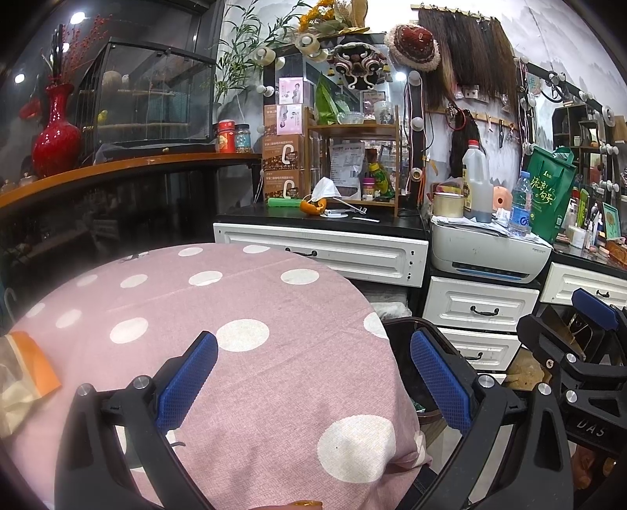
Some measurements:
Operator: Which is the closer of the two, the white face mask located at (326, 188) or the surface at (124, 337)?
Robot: the surface at (124, 337)
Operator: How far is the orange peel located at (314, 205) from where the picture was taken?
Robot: 803 mm
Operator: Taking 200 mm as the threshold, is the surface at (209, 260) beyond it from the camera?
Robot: yes
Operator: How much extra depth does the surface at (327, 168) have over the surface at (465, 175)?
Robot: 352 mm
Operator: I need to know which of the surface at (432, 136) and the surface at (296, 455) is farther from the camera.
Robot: the surface at (432, 136)
